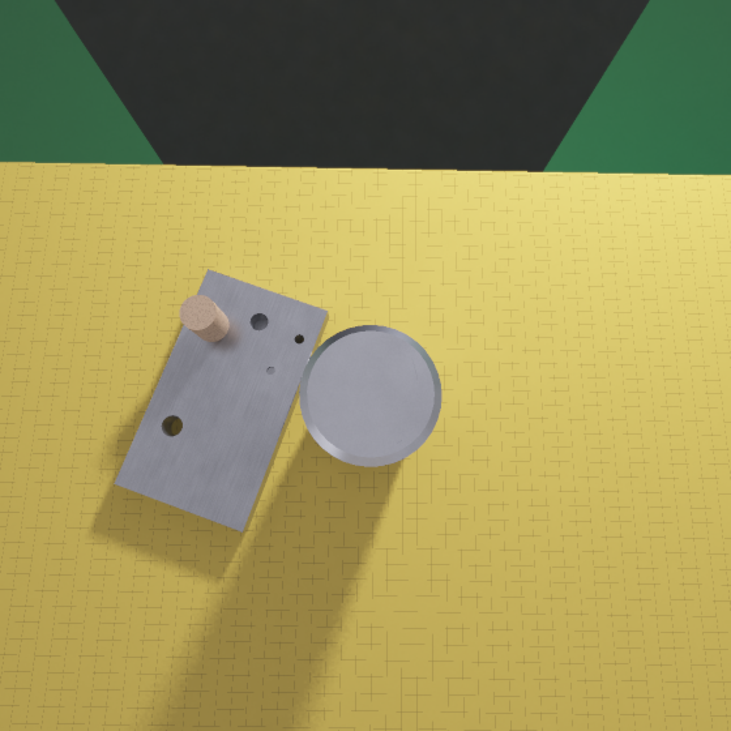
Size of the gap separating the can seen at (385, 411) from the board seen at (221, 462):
1.6 centimeters
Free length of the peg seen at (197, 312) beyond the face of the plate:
3.1 centimeters
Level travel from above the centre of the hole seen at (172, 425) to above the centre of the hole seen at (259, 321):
8.8 centimeters
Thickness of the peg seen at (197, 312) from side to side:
2.3 centimeters
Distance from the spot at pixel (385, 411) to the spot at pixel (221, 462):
14.7 centimeters
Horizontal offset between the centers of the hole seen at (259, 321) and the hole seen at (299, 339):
3.0 centimeters
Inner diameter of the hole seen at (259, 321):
1.2 centimeters
